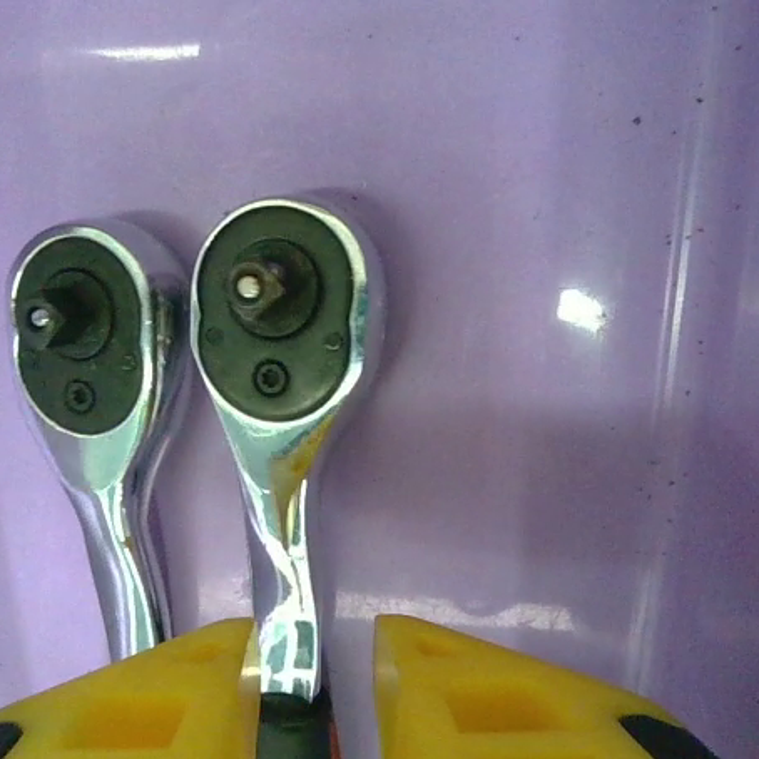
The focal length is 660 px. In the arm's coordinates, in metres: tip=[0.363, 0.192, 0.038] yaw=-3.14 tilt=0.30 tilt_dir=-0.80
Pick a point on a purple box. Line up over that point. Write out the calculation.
Purple box: at (522, 201)
Going straight down, the gripper lands at: (320, 640)
Gap right in the picture: about 0.026 m
Gap up in the picture: about 0.062 m
Picture right, in the arm's axes = (cos(yaw), sin(yaw)) = (cos(-3.14), sin(-3.14)) = (-1.000, -0.002)
Picture up, in the arm's axes = (-sin(yaw), cos(yaw)) = (0.002, -1.000)
Move = gap right * picture right + gap up * picture up = 0.026 * (-1.000, -0.002) + 0.062 * (0.002, -1.000) = (-0.026, -0.062) m
Goal = tip + move = (0.363, 0.192) + (-0.026, -0.062) = (0.337, 0.130) m
Length of the move = sqrt((-0.026)^2 + (-0.062)^2) = 0.067 m
Lined up before moving (within 0.02 m)? 0.067 >= 0.02, so no
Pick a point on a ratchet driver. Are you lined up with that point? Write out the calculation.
Ratchet driver: at (280, 318)
Going straight down, the gripper lands at: (320, 640)
Gap right in the picture: about -0.005 m
Gap up in the picture: about 0.047 m
Picture right, in the arm's axes = (cos(yaw), sin(yaw)) = (cos(-3.14), sin(-3.14)) = (-1.000, -0.002)
Picture up, in the arm's axes = (-sin(yaw), cos(yaw)) = (0.002, -1.000)
Move = gap right * picture right + gap up * picture up = -0.005 * (-1.000, -0.002) + 0.047 * (0.002, -1.000) = (0.005, -0.047) m
Goal = tip + move = (0.363, 0.192) + (0.005, -0.047) = (0.368, 0.145) m
Length of the move = sqrt(0.005^2 + (-0.047)^2) = 0.047 m
Lined up (within 0.02 m)? 0.047 >= 0.02, so no
